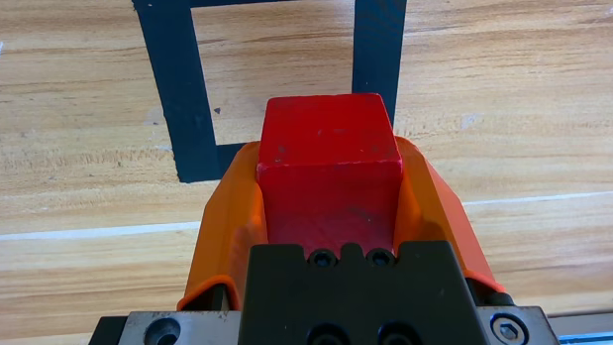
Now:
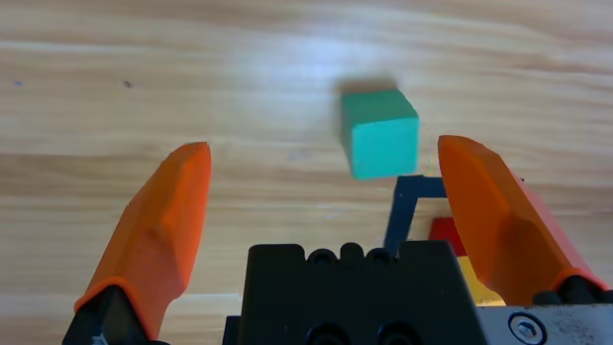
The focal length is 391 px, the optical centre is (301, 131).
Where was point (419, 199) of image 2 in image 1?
[194, 12]
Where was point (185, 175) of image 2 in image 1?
moved
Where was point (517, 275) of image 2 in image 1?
on the gripper
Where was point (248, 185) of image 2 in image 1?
out of view
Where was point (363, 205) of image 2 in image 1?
[84, 36]
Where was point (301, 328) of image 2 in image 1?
on the gripper
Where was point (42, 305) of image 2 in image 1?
out of view
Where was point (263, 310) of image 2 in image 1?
on the gripper
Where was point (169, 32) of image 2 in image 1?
out of view
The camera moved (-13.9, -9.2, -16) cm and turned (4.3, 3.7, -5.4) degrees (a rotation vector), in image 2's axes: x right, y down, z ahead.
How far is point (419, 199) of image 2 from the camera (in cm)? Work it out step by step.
Match in image 1: (194, 12)
Lens distortion: small
With the camera's turn undone = (194, 12) rotated by (-4.3, -3.7, 5.4) degrees = (179, 31)
Disparity in x = 179 - 419 = -240 px
Pixels from centre = 179 - 301 = -122 px
Depth = (focal length * move right - pixels from centre * move ahead) / disparity = (391 * (-13.9) - (-122) * (-16)) / (-240) = (-5434.9 - 1952) / (-240) = -7386.9 / (-240) = 30.8 cm
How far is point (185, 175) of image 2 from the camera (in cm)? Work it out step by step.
Match in image 1: it moved, so can't triangulate
Depth ≈ 11.4 cm
